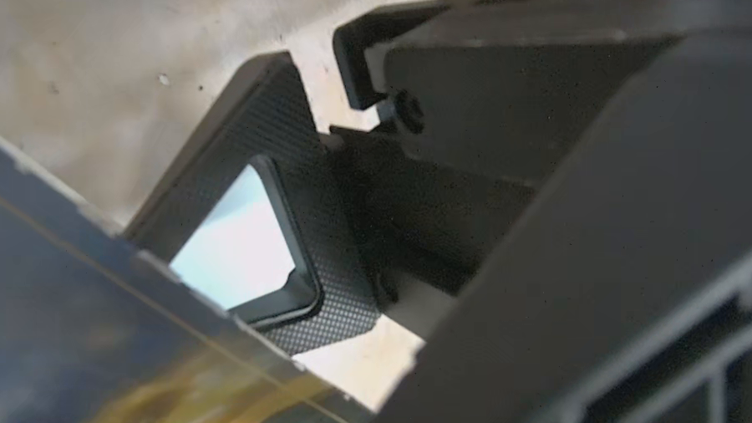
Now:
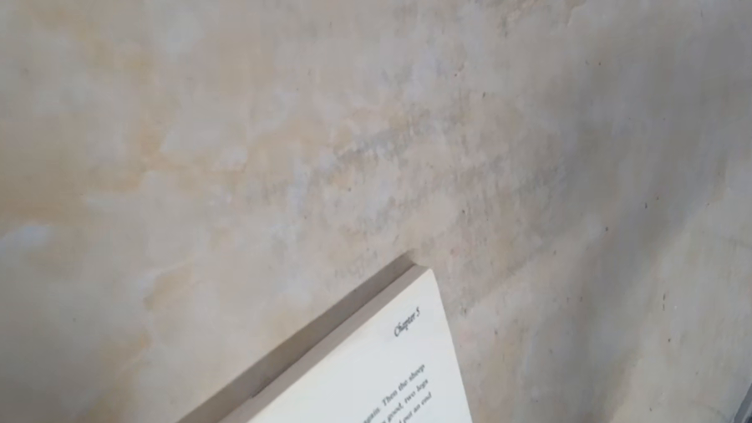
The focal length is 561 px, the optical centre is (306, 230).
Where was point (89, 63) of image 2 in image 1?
out of view
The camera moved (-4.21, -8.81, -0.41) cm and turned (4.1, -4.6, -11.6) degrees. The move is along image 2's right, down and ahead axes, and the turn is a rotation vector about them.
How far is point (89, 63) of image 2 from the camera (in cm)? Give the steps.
Match in image 1: out of view, so can't triangulate
Depth by eye ≈ 12.2 cm
